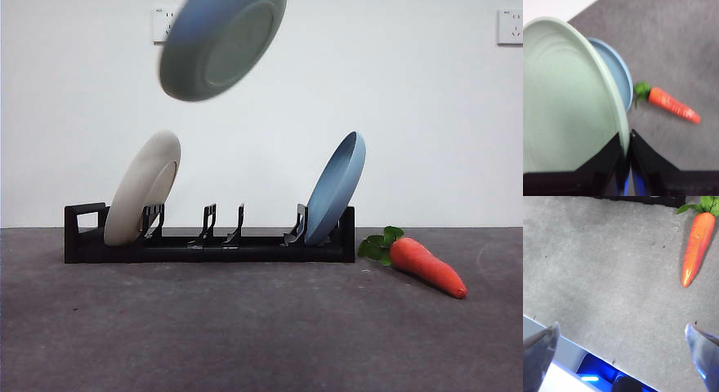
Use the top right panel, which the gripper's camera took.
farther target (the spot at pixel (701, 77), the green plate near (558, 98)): spot at pixel (701, 77)
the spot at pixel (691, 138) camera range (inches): 16.9
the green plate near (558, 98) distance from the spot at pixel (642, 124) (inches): 12.2
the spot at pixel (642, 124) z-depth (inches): 18.3
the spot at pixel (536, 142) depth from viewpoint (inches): 8.6
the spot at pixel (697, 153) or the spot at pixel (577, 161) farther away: spot at pixel (697, 153)
